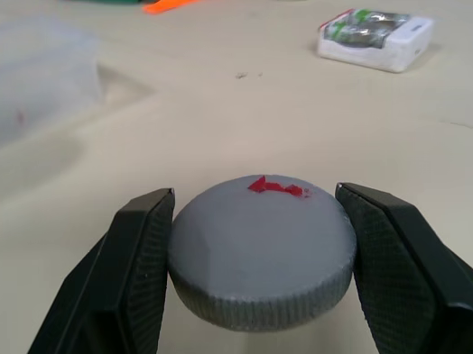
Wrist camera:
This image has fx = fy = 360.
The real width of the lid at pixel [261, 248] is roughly 4.3 cm.
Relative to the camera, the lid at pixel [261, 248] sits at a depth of 8.1 cm.
